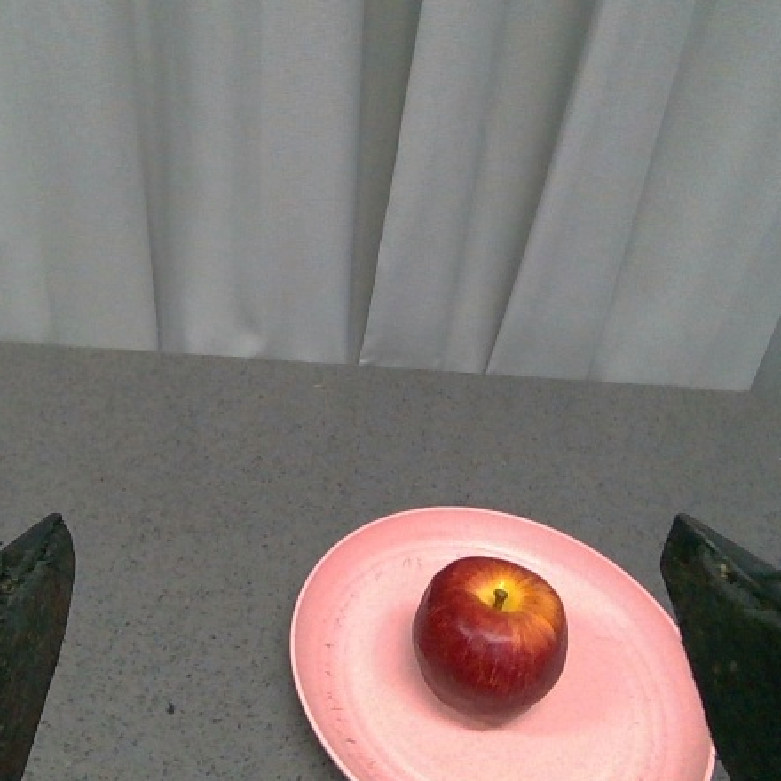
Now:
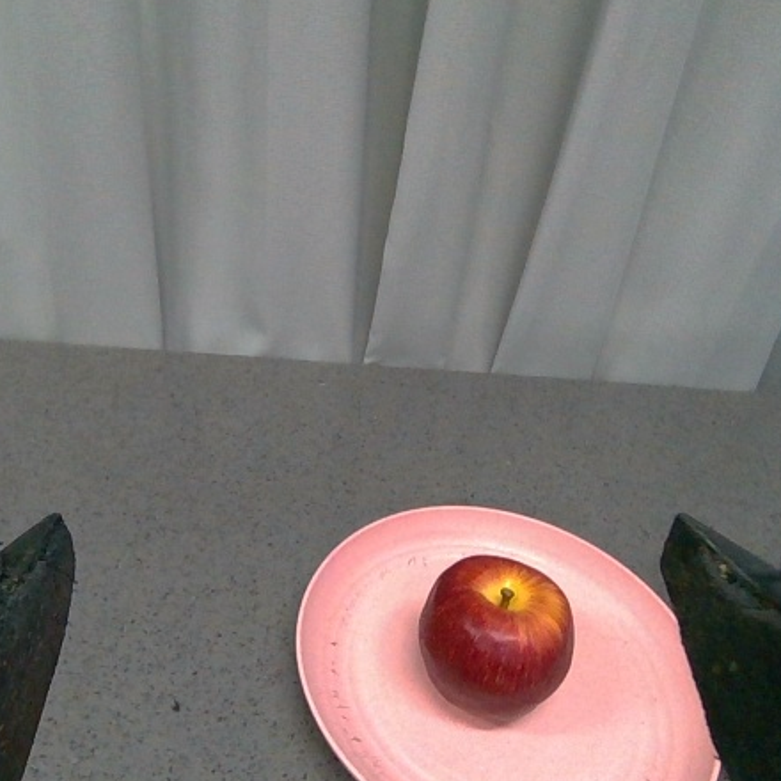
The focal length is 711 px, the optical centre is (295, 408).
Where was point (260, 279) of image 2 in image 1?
[254, 280]
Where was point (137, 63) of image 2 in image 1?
[131, 64]
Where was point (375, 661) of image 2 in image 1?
[369, 662]
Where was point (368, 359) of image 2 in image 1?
[363, 360]
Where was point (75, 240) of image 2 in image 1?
[70, 242]
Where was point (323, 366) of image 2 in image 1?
[319, 367]
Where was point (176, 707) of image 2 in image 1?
[171, 709]
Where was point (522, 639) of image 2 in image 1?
[516, 640]
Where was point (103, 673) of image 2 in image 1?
[97, 676]
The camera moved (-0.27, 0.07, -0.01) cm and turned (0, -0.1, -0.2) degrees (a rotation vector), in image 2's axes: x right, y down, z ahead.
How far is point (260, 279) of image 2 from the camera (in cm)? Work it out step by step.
In image 1: (254, 280)
Lens distortion: small
With the camera's turn undone = (254, 280) rotated by (0, 0.1, 0.2) degrees = (256, 280)
Disparity in x = 256 - 260 = -4 px, too small to triangulate
Depth ≈ 67.8 cm
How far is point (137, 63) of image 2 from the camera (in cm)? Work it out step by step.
In image 1: (131, 64)
Lens distortion: small
With the camera's turn undone = (131, 64) rotated by (0, 0.1, 0.2) degrees = (134, 64)
Disparity in x = 134 - 137 = -3 px, too small to triangulate
Depth ≈ 57.8 cm
